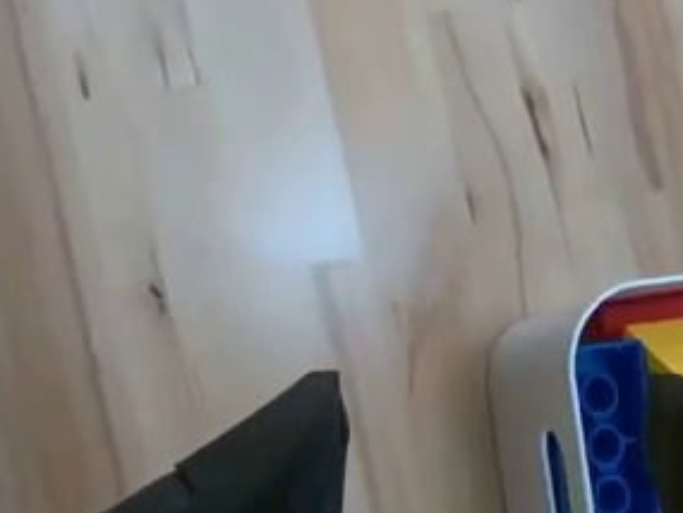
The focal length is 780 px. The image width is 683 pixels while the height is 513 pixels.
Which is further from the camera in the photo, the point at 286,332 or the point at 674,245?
the point at 674,245

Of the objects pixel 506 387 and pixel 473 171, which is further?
pixel 473 171

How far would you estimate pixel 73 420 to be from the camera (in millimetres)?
260

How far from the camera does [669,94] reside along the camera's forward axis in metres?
0.317

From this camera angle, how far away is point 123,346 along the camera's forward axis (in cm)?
26.6

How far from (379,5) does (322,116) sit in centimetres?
5.0

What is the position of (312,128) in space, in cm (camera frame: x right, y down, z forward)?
(-0.9, -4.6, 28.6)

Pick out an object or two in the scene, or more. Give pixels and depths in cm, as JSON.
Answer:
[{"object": "white tray", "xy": [533, 447], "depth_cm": 24.1}]

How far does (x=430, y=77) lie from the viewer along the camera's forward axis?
297 mm

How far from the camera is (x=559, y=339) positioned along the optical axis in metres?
0.223

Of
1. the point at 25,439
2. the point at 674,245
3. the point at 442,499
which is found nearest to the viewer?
the point at 25,439

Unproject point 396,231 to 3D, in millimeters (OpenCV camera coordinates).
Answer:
(21, -9, 288)

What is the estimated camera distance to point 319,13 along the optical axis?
292mm

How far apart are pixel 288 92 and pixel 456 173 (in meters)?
0.069

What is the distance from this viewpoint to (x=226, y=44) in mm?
284

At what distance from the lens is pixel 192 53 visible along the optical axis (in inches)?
11.08

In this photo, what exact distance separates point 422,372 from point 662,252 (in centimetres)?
11.4

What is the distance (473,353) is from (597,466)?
0.071 meters
